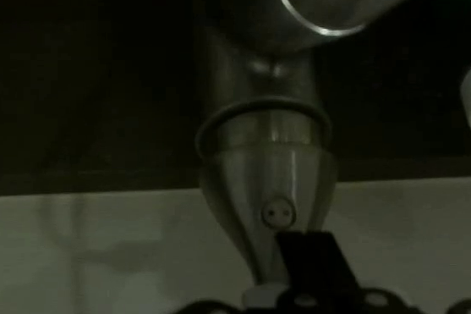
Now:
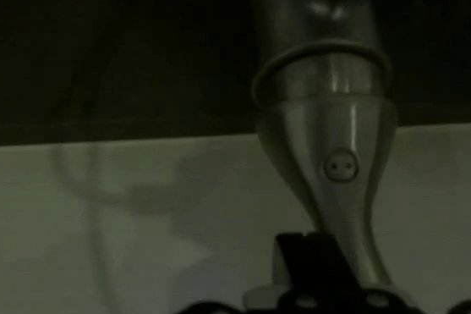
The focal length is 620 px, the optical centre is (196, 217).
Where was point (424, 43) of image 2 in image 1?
[377, 100]
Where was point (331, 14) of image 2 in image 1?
[271, 72]
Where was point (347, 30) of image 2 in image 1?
[286, 87]
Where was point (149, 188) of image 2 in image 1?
[105, 240]
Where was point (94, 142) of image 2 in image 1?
[52, 194]
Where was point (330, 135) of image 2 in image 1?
[269, 189]
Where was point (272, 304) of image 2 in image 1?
on the gripper
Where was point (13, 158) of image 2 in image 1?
out of view
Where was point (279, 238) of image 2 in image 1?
on the gripper
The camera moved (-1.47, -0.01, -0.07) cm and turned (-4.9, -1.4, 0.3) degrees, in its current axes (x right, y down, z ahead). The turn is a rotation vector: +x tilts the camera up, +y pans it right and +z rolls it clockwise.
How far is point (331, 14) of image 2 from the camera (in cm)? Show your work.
In image 1: (271, 72)
Lens distortion: small
Without the rotation = (271, 72) rotated by (4.9, 1.4, -0.3) degrees = (288, 14)
Parallax in x = 288 − 331 = -43 px
Pixels from centre = 288 − 196 = 92 px
Depth = (focal length × move right − pixels from centre × move ahead) / parallax = (620 × (-1.47) − 92 × (-0.07)) / (-43) = (-911.4 − (-6.44)) / (-43) = -904.96 / (-43) = 21.0 cm
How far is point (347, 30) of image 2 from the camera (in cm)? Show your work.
In image 1: (286, 87)
Lens distortion: small
Without the rotation = (286, 87) rotated by (4.9, 1.4, -0.3) degrees = (303, 29)
Parallax in x = 303 − 347 = -44 px
Pixels from centre = 303 − 196 = 107 px
Depth = (focal length × move right − pixels from centre × move ahead) / parallax = (620 × (-1.47) − 107 × (-0.07)) / (-44) = (-911.4 − (-7.49)) / (-44) = -903.91 / (-44) = 20.5 cm
